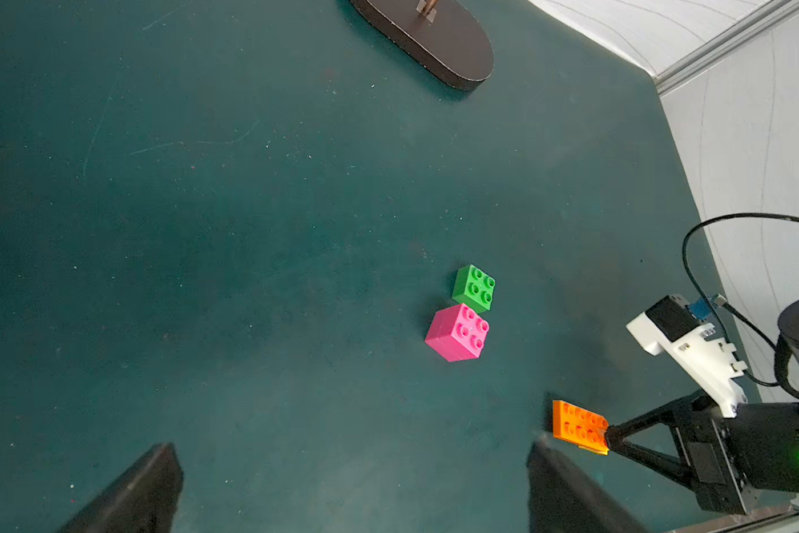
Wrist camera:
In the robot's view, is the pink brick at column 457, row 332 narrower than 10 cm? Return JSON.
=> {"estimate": true}
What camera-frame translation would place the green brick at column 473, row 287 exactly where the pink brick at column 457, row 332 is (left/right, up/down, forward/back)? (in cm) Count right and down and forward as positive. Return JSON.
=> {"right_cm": -2.7, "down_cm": 3.0, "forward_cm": -4.7}
